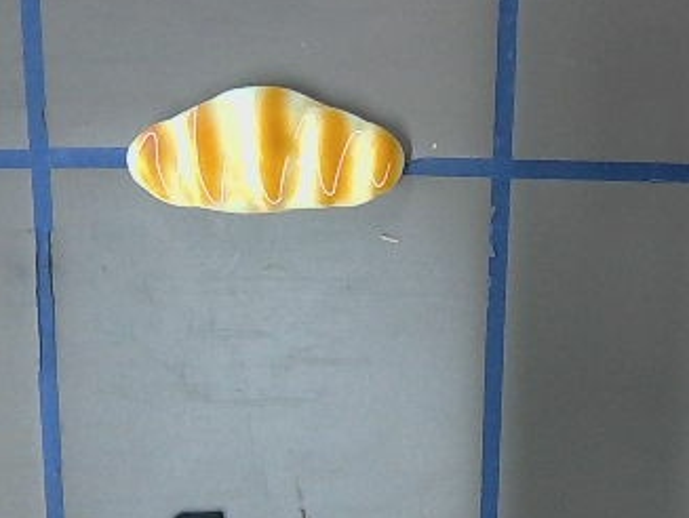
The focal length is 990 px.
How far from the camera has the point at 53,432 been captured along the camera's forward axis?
0.55m

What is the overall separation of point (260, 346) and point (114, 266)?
0.09 metres

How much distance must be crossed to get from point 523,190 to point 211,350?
0.609 feet

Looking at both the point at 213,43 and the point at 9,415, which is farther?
the point at 9,415

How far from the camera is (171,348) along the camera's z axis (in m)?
0.54

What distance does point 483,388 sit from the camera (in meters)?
0.52

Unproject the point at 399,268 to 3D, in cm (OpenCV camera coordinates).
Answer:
(2.9, 0.5, 51.8)

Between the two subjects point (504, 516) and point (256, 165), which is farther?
point (504, 516)

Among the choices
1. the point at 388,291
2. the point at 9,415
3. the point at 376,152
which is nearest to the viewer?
the point at 376,152

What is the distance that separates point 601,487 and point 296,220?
219 mm

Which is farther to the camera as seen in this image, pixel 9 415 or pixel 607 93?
pixel 9 415

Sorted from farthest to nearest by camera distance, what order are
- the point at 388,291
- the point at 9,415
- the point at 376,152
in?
the point at 9,415, the point at 388,291, the point at 376,152

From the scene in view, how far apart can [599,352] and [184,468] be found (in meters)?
0.23

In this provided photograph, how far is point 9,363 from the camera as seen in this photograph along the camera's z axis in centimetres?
54.9

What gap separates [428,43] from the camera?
1.637 feet

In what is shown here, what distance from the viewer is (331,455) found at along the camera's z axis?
21.14 inches

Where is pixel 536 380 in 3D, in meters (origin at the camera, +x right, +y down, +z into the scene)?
(0.102, 0.065, 0.518)

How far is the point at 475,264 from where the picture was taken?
1.682 ft

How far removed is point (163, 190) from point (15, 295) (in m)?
0.10

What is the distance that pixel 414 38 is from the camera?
49.9cm

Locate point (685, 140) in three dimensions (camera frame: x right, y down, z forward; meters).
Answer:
(0.174, -0.061, 0.491)

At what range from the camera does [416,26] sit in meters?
0.50

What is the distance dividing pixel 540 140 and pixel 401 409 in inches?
6.34
